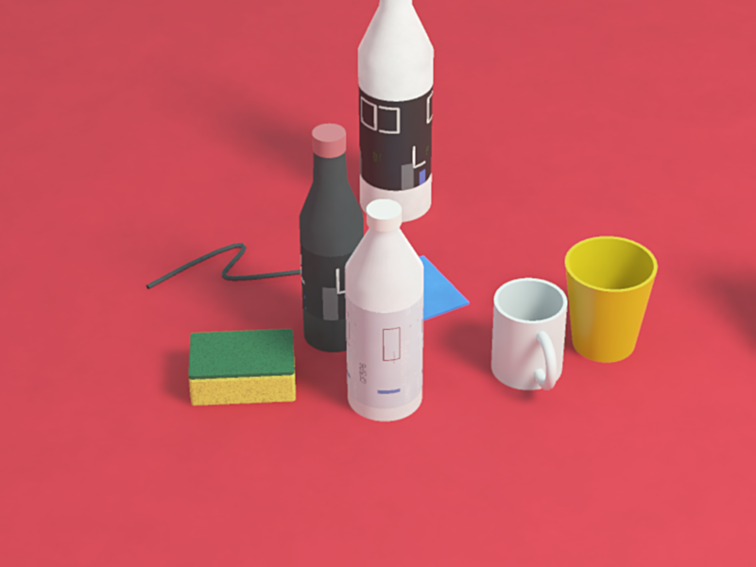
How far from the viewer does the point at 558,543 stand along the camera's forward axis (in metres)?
1.47

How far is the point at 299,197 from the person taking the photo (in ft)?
6.17

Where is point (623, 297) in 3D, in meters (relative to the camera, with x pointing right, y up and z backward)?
(0.225, -0.013, -1.597)

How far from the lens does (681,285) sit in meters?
1.75

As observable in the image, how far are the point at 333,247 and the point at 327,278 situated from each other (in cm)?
3.7

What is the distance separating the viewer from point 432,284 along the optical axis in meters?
1.75

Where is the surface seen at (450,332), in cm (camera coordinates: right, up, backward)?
(7.0, -4.7, -169.7)

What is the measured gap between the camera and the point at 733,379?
1.64 metres

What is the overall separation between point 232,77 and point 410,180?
14.30 inches

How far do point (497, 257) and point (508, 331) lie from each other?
210mm

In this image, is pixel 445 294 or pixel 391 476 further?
pixel 445 294

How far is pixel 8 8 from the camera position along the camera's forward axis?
7.270 ft

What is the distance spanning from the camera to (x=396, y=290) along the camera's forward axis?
1506 mm

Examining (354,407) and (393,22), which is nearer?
(354,407)

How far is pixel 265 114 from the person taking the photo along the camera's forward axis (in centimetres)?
201.3

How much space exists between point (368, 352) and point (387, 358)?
19 millimetres

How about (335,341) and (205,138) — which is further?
(205,138)
